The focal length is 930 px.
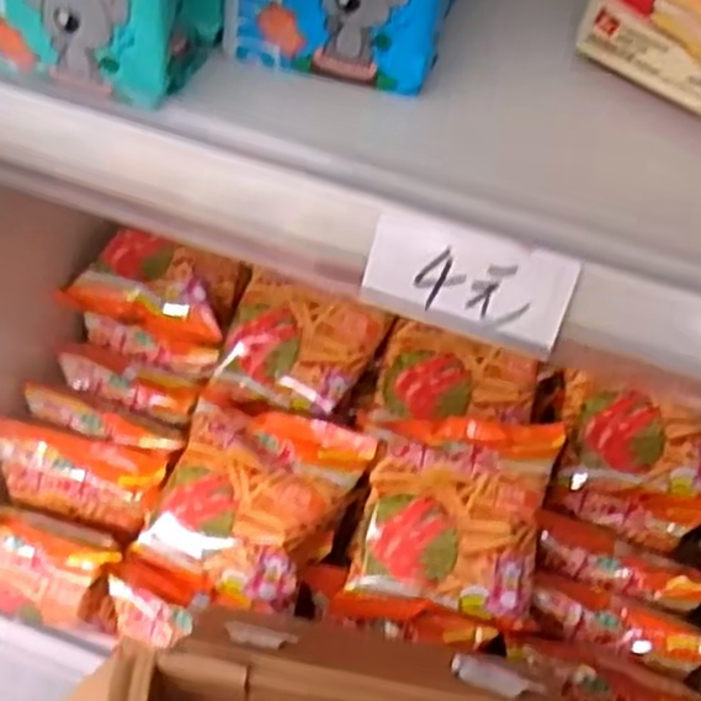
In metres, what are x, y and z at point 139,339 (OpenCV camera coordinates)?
(-0.177, -0.009, 0.775)

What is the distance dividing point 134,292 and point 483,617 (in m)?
0.366

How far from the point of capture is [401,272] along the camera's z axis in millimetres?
357

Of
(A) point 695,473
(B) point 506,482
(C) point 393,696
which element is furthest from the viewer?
(A) point 695,473

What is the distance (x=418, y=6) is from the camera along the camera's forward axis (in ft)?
1.197

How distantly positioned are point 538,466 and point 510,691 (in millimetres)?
179

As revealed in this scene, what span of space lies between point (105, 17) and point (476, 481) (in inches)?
15.71

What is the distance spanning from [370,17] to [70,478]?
44.5cm

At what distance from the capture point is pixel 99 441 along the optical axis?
69.5 centimetres

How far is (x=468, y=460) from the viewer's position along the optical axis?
64.0 centimetres

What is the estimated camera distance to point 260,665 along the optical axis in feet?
1.671

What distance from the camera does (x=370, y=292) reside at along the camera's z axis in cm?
36.3

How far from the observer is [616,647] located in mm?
645

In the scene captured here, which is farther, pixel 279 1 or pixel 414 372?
pixel 414 372

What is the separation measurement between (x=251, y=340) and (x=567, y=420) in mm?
251

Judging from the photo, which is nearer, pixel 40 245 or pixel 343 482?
pixel 343 482

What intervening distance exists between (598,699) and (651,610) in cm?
8.9

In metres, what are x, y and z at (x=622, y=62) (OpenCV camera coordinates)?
(0.114, -0.120, 0.404)

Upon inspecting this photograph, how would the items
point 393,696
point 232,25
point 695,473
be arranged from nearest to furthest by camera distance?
point 232,25
point 393,696
point 695,473

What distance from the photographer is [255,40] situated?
0.386 meters

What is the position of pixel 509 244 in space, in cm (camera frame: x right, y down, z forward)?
(5.8, -3.8, 34.4)

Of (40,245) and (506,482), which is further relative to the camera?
(40,245)

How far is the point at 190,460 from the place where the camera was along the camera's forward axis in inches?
25.67
